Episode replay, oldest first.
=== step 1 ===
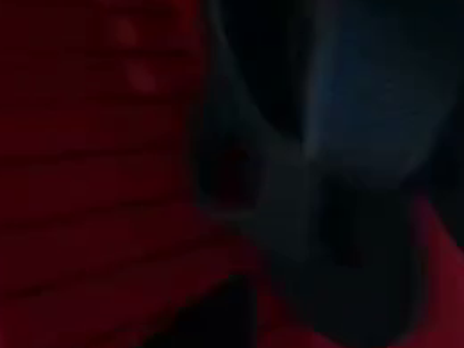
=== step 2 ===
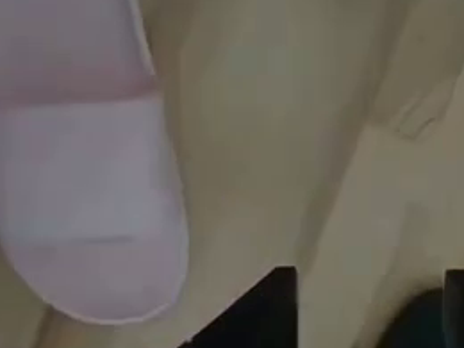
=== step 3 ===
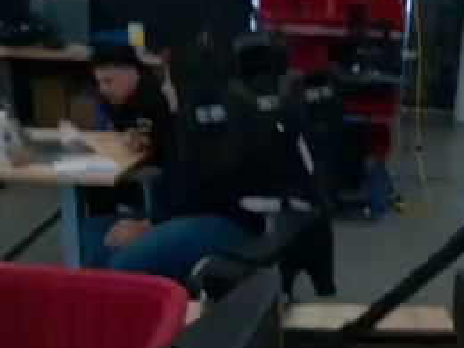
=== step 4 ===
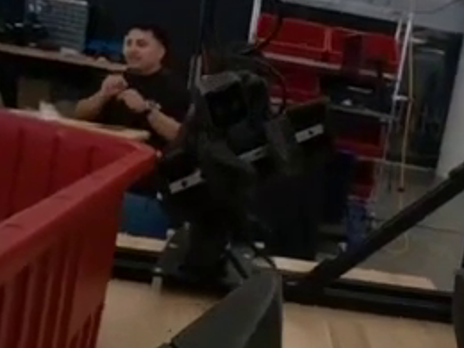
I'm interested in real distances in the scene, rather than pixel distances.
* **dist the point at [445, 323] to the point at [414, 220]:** 15.5 centimetres
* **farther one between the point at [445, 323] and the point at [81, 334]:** The point at [445, 323]
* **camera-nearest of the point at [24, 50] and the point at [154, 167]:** The point at [154, 167]
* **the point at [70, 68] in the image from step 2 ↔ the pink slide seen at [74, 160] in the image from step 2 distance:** 5.3 centimetres
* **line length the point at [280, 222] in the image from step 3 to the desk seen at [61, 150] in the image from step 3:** 152.0 centimetres
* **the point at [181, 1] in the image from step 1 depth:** 40.1 centimetres
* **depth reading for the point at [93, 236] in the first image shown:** 32.0 centimetres
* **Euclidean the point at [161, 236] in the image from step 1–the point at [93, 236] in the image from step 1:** 4.0 centimetres
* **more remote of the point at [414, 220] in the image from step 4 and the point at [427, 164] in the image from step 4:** The point at [427, 164] in the image from step 4
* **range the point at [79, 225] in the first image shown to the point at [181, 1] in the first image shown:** 17.2 centimetres
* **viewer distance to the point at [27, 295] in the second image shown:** 35.1 centimetres
